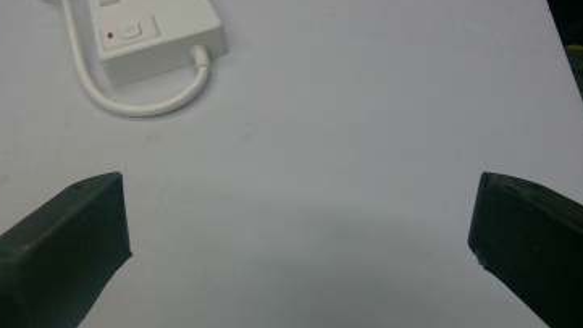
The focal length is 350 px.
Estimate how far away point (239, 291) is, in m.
0.159
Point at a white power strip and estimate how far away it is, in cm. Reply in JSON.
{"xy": [154, 16], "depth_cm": 25.0}
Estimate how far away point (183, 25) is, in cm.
24.2
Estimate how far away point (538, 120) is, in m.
0.209
